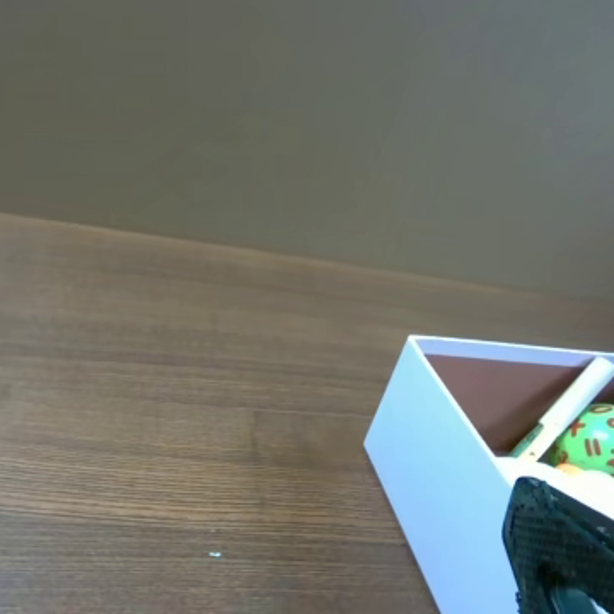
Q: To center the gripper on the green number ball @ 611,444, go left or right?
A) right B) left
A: A)
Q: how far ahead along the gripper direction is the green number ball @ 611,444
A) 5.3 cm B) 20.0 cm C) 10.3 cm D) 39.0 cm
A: B)
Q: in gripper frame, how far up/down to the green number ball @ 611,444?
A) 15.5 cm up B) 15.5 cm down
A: B)
